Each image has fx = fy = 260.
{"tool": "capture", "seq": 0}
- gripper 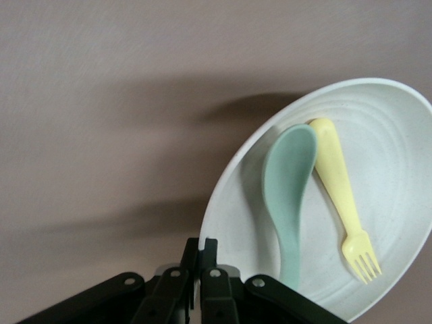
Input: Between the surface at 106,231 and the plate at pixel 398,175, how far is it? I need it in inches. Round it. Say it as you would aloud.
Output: nine inches
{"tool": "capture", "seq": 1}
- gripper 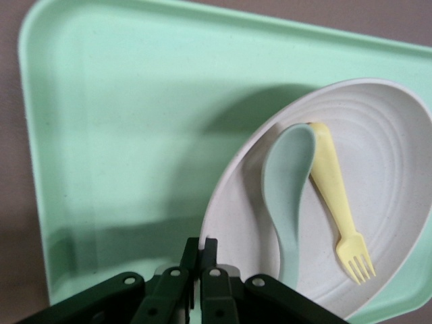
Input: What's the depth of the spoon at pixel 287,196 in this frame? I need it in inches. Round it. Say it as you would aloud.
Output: six inches
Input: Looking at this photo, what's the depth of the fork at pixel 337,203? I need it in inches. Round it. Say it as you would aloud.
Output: seven inches
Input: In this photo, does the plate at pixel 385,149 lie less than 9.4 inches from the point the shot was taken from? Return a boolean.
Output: true
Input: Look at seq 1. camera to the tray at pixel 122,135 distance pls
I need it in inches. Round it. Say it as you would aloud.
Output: six inches
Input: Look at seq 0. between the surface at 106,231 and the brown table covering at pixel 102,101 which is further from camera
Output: the surface at 106,231
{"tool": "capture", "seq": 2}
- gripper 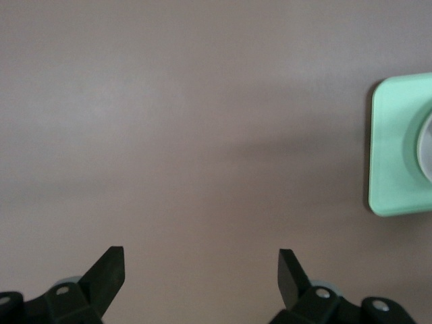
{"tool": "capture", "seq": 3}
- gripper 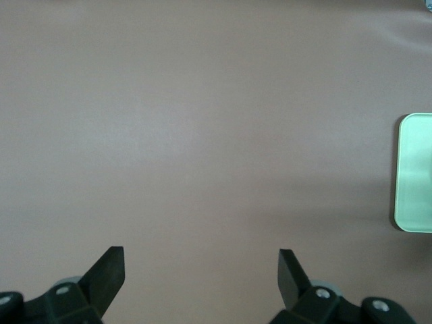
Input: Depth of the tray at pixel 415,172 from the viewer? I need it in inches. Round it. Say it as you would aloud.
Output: twenty-three inches
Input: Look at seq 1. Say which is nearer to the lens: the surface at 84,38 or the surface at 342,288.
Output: the surface at 84,38
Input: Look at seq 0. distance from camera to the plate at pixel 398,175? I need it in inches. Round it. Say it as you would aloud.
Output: eight inches
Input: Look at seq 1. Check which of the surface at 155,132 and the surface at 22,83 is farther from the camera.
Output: the surface at 155,132
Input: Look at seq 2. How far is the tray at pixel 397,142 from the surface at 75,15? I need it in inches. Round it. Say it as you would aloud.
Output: twenty-four inches
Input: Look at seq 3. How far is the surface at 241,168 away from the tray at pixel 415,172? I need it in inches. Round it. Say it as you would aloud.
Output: fifteen inches
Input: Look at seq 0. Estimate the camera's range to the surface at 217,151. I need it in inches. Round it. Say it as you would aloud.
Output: seven inches
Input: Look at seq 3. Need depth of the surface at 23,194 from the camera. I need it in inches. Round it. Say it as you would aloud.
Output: twenty-five inches
